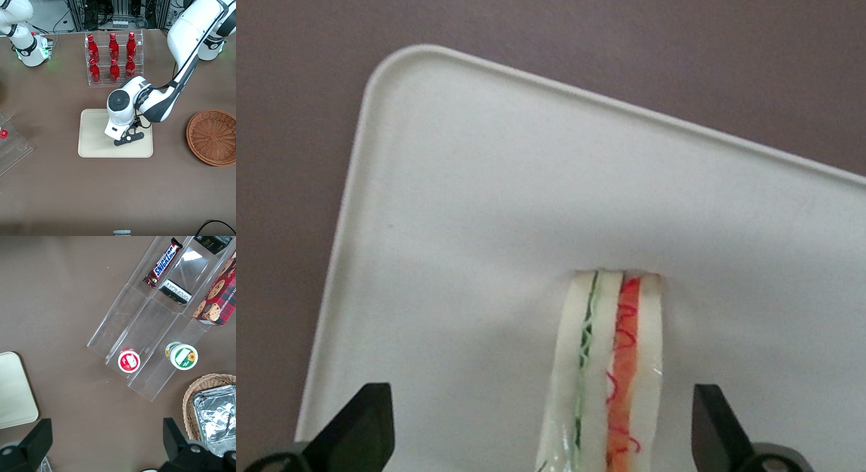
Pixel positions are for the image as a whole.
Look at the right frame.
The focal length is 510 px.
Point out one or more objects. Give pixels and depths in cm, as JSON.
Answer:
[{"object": "sandwich", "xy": [608, 405], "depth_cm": 20.1}, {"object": "cream tray", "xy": [451, 197], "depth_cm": 27.3}]

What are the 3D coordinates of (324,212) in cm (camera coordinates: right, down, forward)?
(-12.4, -1.3, 28.7)

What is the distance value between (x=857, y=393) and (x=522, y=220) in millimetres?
200

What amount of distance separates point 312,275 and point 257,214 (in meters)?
0.045

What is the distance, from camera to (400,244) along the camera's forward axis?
0.924 ft

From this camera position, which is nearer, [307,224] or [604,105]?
[604,105]

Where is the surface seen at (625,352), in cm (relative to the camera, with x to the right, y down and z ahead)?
(3.2, 5.0, 21.7)

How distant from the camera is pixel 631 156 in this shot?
0.255m

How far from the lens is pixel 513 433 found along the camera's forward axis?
0.968 ft

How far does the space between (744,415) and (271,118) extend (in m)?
0.303

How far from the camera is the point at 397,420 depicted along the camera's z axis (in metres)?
0.303

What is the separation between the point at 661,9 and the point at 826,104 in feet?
0.300

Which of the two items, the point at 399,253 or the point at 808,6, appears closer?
the point at 808,6

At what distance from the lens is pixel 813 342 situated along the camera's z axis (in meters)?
0.259

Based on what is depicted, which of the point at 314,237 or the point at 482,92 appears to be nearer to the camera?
the point at 482,92

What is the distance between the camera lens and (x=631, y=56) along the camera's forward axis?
0.246m

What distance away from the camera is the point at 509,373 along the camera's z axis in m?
0.288

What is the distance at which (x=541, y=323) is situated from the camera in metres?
0.279
